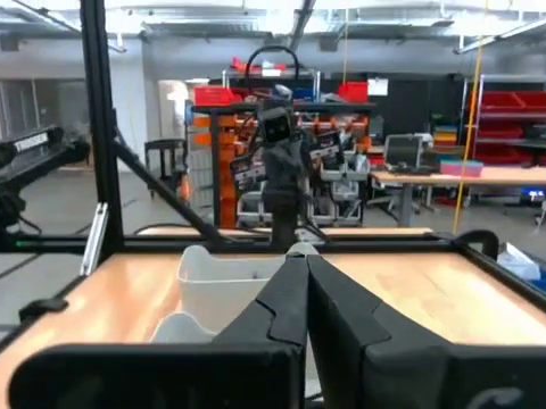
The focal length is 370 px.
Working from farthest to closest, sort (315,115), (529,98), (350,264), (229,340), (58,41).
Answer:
(58,41), (529,98), (315,115), (350,264), (229,340)

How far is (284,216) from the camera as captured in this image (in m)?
0.746

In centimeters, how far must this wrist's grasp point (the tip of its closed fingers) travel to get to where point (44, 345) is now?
46.6

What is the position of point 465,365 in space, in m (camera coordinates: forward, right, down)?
(0.034, 0.018, 0.015)

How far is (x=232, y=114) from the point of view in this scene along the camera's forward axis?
2.461 meters

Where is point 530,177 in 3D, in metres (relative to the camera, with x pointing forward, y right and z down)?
(2.332, 1.628, -0.169)

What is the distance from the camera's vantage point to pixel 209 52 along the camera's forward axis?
4.711 metres

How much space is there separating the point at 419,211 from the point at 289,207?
3.259 m

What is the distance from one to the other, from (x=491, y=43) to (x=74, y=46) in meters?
5.237

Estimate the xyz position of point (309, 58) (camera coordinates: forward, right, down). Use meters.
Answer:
(4.630, 0.461, -1.839)

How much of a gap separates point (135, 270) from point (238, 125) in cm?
190.4

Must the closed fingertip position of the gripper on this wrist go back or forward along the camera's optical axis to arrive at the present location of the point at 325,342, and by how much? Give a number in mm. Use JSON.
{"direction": "back", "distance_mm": 31}

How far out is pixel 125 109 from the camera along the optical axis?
4774mm

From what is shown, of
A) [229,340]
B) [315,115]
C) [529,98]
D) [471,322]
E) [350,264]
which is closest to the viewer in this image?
[229,340]

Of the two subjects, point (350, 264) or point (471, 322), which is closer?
point (471, 322)

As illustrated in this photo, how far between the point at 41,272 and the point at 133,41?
3.275 meters

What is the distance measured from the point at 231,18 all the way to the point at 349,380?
16.132 feet

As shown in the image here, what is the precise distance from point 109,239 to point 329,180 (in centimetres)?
163.2

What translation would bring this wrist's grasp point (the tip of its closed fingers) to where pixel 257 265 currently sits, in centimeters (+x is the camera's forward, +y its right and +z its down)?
(43.8, -3.2, 7.2)

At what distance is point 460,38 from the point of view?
4.572 m

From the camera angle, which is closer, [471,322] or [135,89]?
[471,322]

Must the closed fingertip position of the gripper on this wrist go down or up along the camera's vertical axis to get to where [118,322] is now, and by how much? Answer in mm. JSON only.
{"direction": "down", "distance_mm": 141}

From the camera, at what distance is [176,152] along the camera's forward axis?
4.609 metres

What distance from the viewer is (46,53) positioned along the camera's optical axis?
4578 mm

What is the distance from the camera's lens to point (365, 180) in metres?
2.328

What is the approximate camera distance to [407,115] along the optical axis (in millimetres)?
3676
